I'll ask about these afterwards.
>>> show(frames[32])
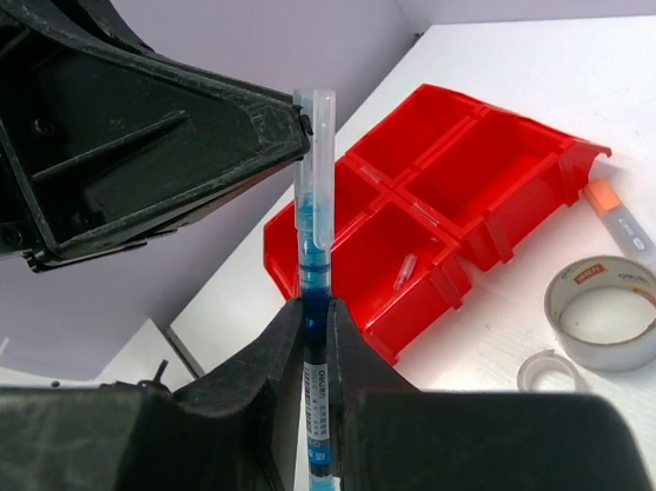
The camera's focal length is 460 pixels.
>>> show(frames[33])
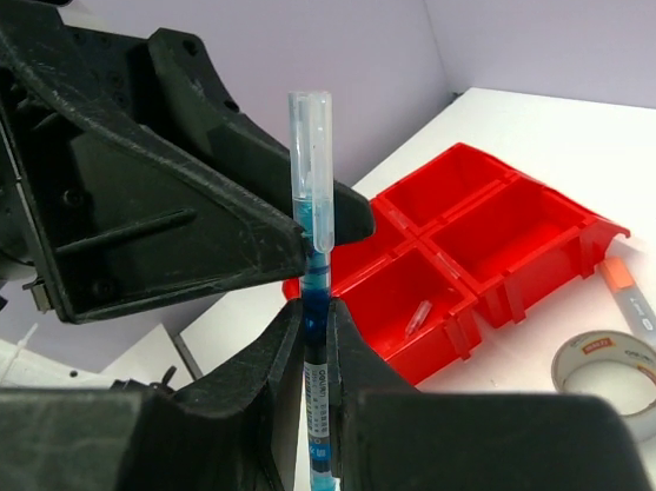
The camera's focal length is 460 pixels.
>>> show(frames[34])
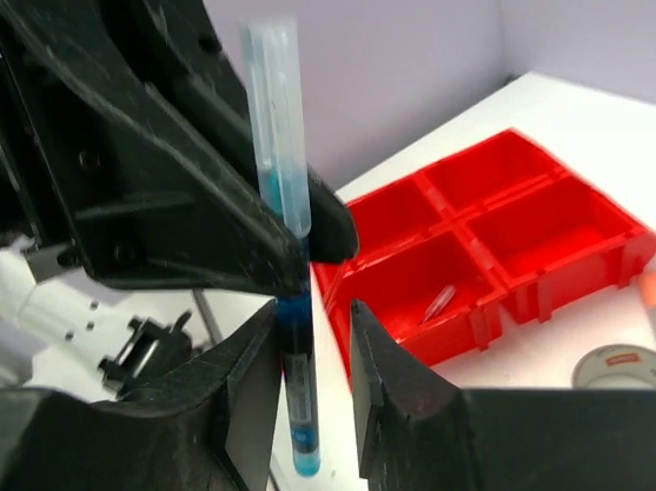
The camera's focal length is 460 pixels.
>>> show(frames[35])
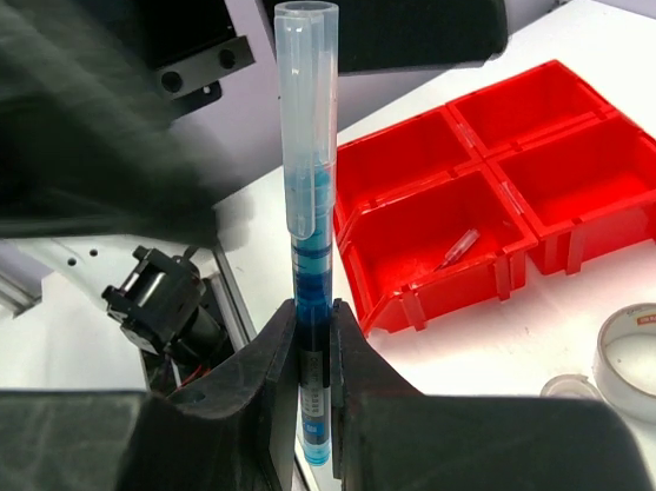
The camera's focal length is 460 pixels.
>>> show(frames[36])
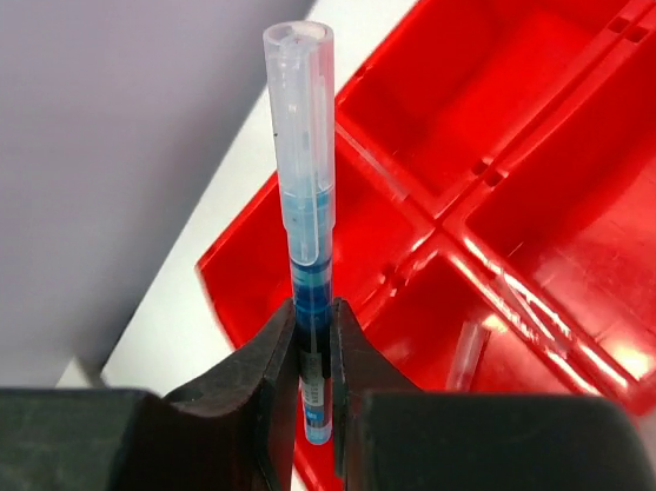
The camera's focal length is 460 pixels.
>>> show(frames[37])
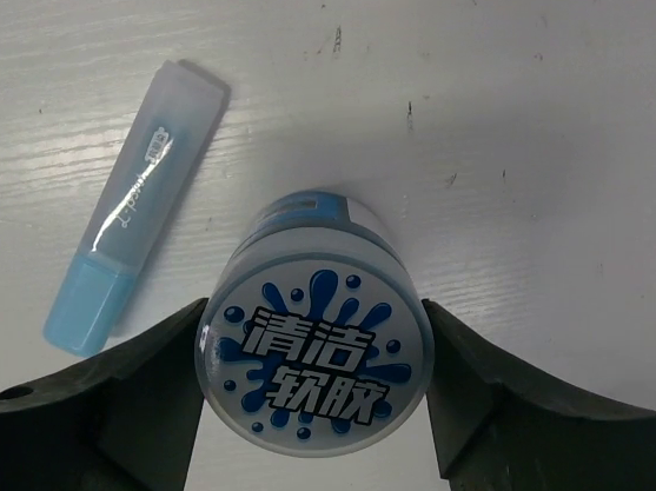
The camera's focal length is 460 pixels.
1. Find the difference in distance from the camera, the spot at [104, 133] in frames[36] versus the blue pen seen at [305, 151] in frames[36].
Along the optical axis, the spot at [104, 133] in frames[36] is offset behind the blue pen seen at [305, 151] in frames[36] by 35.0 cm.
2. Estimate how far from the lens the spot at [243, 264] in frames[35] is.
From where the picture was taken, the spot at [243, 264] in frames[35] is about 61.3 cm away.
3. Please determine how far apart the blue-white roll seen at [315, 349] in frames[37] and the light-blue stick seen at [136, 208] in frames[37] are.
Taking depth into account, the blue-white roll seen at [315, 349] in frames[37] and the light-blue stick seen at [136, 208] in frames[37] are 9.0 cm apart.
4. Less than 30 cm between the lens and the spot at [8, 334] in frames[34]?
Nope
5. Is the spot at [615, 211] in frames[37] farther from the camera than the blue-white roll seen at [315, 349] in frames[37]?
Yep
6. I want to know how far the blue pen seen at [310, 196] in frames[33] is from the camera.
Seen from the camera, the blue pen seen at [310, 196] in frames[33] lies at a depth of 12.8 cm.
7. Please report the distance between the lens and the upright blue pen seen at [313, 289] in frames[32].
Relative to the camera, the upright blue pen seen at [313, 289] in frames[32] sits at a depth of 13.8 cm.
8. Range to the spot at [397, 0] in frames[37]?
The range from the camera to the spot at [397, 0] in frames[37] is 15.9 cm.
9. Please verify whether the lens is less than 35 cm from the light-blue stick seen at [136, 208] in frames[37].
Yep
